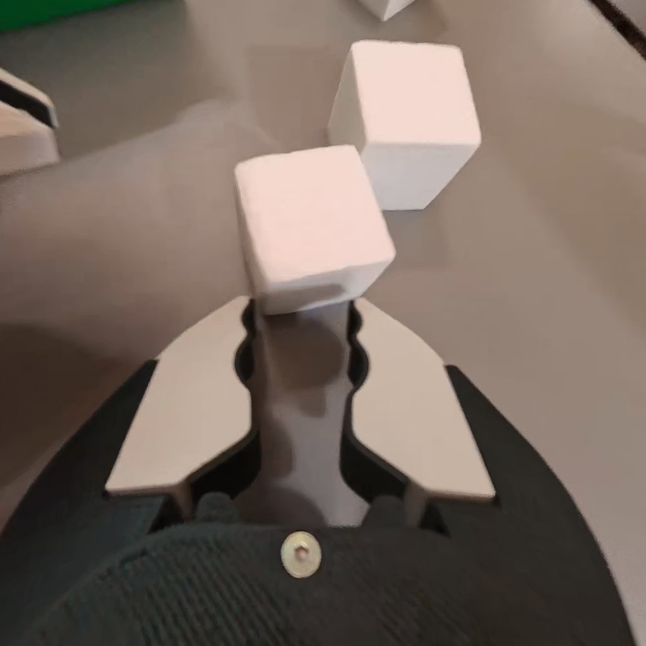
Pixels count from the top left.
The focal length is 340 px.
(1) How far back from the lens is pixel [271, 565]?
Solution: 4.9 cm
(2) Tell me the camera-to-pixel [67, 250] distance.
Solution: 14.8 cm
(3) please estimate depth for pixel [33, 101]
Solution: 7.3 cm
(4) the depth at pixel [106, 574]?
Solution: 4.6 cm
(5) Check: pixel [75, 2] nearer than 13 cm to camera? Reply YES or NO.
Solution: NO
